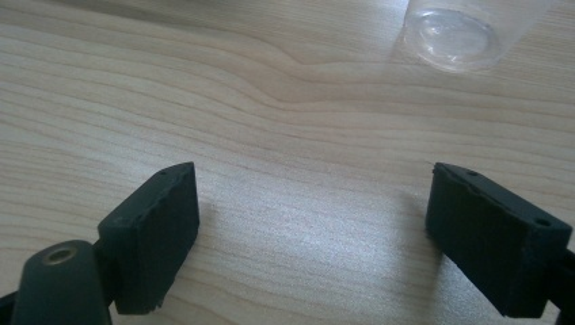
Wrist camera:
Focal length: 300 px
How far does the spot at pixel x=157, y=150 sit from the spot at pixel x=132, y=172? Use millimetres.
13 mm
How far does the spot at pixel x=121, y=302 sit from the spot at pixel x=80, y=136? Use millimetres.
88 mm
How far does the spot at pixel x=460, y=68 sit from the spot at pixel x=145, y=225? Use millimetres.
147 mm
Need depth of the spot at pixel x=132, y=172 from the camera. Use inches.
4.5 in
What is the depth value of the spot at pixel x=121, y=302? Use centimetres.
6.2 cm
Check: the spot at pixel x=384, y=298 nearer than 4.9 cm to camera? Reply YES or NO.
NO
